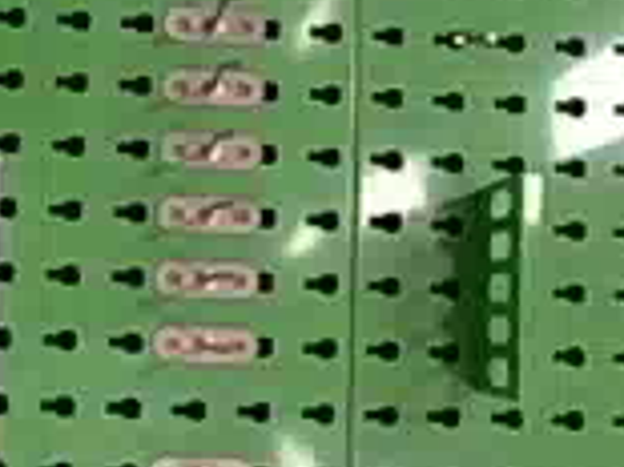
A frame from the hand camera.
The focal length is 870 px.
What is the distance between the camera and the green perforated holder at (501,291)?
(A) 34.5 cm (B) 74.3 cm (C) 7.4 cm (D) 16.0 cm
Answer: B
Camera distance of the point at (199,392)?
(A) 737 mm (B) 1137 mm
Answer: A
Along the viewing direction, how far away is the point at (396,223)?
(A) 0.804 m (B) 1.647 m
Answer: A
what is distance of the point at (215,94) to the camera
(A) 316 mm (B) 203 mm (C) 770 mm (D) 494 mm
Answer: C
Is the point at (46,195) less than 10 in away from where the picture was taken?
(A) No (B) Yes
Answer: A
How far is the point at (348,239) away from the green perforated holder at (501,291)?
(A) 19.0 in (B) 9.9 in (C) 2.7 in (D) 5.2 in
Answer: D
